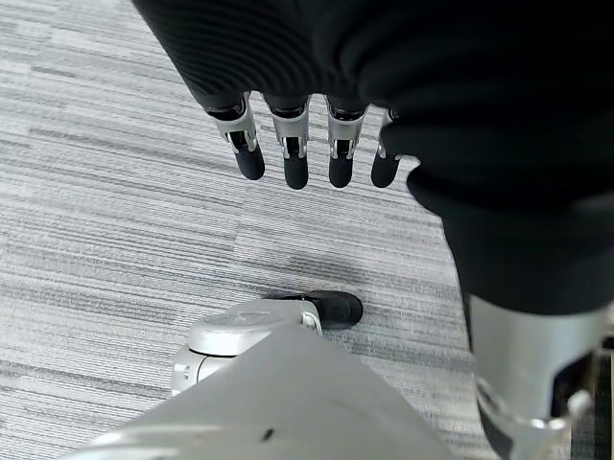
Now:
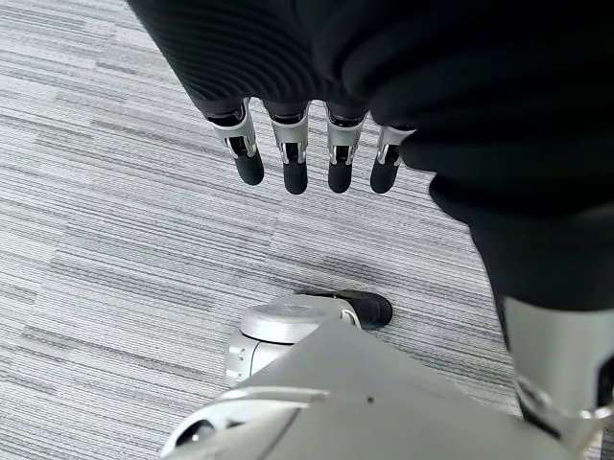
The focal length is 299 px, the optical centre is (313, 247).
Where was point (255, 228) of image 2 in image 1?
[216, 233]
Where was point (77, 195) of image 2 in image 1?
[16, 210]
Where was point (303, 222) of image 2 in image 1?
[267, 224]
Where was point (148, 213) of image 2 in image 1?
[96, 224]
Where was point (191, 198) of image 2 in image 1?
[144, 206]
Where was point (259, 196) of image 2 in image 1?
[218, 200]
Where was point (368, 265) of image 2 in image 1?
[337, 264]
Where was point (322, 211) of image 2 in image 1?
[286, 211]
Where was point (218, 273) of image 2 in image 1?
[178, 283]
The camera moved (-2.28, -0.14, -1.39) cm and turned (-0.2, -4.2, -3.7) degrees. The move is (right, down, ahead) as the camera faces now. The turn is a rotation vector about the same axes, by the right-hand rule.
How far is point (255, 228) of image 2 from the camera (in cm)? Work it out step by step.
Same point in image 1: (216, 233)
Lens distortion: small
Without the rotation = (216, 233) rotated by (0.2, 4.2, 3.7) degrees = (241, 227)
Shift in x = 241 − 255 = -14 px
Pixels from centre = 241 − 313 = -72 px
Depth = (focal length × move right − pixels from centre × move ahead) ÷ shift = (299 × (-2.28) − (-72) × (-1.39)) ÷ (-14) = (-681.72 − 100.08) ÷ (-14) = -781.8 ÷ (-14) = 55.8 cm
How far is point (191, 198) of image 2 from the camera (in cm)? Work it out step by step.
Same point in image 1: (144, 206)
Lens distortion: small
Without the rotation = (144, 206) rotated by (0.2, 4.2, 3.7) degrees = (175, 197)
Shift in x = 175 − 191 = -16 px
Pixels from centre = 175 − 313 = -138 px
Depth = (focal length × move right − pixels from centre × move ahead) ÷ shift = (299 × (-2.28) − (-138) × (-1.39)) ÷ (-16) = (-681.72 − 191.82) ÷ (-16) = -873.54 ÷ (-16) = 54.6 cm
